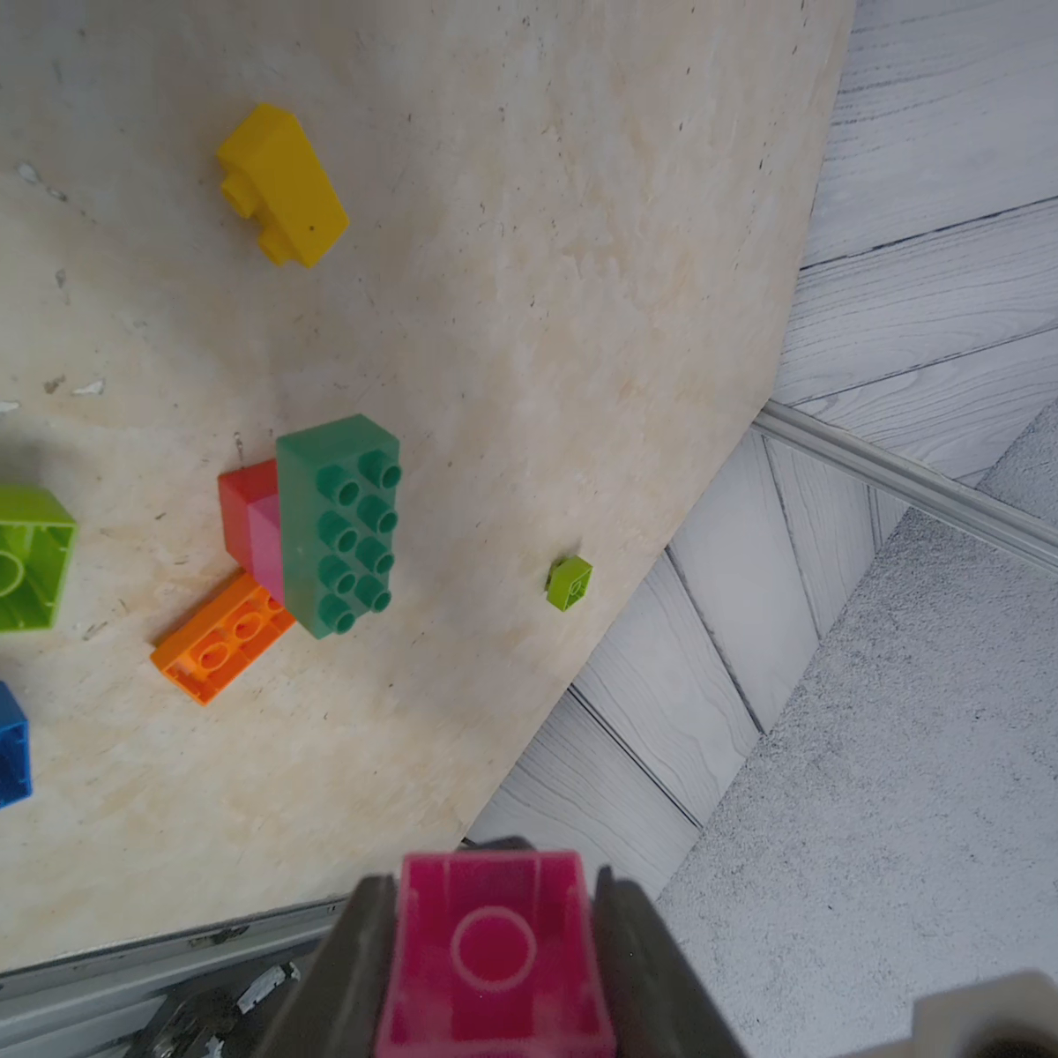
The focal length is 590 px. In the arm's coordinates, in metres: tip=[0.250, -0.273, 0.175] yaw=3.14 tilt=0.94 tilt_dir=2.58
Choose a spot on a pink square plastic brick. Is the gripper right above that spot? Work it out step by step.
Pink square plastic brick: pixel (493, 964)
Going straight down, the gripper lands at: (31, 441)
Offset right in the image ≈ -0.006 m (measured in the arm's xy plane; from this camera angle, the point appears right of the landing spot)
Offset up in the image ≈ 0.009 m (measured in the arm's xy plane; from this camera angle, the point appears below the landing spot)
Image right, in the arm's axes = (cos(yaw), sin(yaw)) = (cos(3.14), sin(3.14)) = (-1.000, 0.002)
Image up, in the arm's axes = (-sin(yaw), cos(yaw)) = (-0.002, -1.000)
Move = offset right · image right + offset up · image up = -0.006 · (-1.000, 0.002) + 0.009 · (-0.002, -1.000) = (0.006, -0.009) m
Goal = tip + move = (0.250, -0.273) + (0.006, -0.009) = (0.256, -0.282) m
Distance to move = √(0.006² + (-0.009)²) = 0.011 m
Lined up (within 0.02 m)? 0.011 < 0.02, so yes
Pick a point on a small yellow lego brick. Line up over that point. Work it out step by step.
Small yellow lego brick: pixel (276, 185)
Going straight down, the gripper lands at: (31, 441)
Offset right in the image ≈ 0.082 m
Offset up in the image ≈ 0.038 m
Image right, in the arm's axes = (cos(yaw), sin(yaw)) = (cos(3.14), sin(3.14)) = (-1.000, 0.002)
Image up, in the arm's axes = (-sin(yaw), cos(yaw)) = (-0.002, -1.000)
Move = offset right · image right + offset up · image up = 0.082 · (-1.000, 0.002) + 0.038 · (-0.002, -1.000) = (-0.082, -0.038) m
Goal = tip + move = (0.250, -0.273) + (-0.082, -0.038) = (0.168, -0.311) m
Distance to move = √((-0.082)² + (-0.038)²) = 0.090 m
Already lined up (within 0.02 m)? 0.090 ≥ 0.02, so no
